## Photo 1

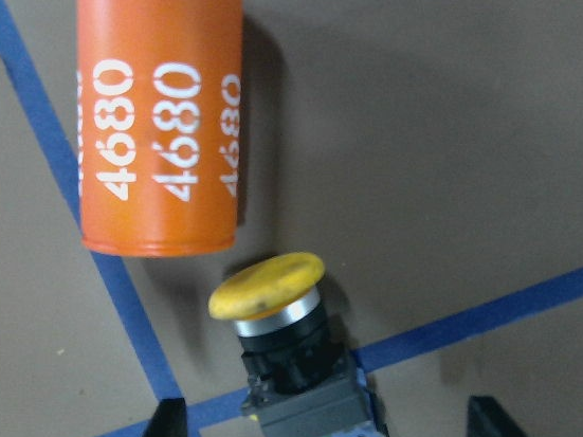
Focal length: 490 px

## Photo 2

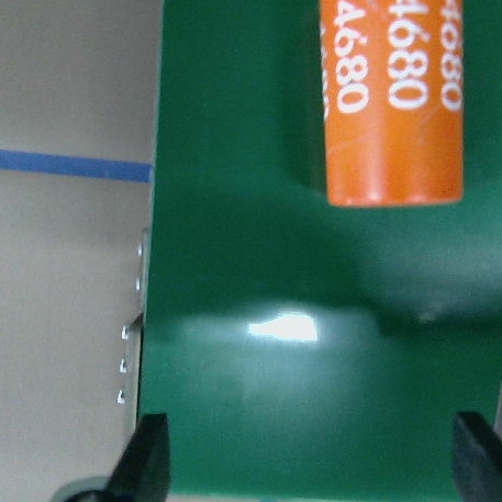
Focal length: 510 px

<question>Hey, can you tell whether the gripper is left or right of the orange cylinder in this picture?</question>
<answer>left</answer>
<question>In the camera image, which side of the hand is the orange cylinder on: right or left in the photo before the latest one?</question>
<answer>left</answer>
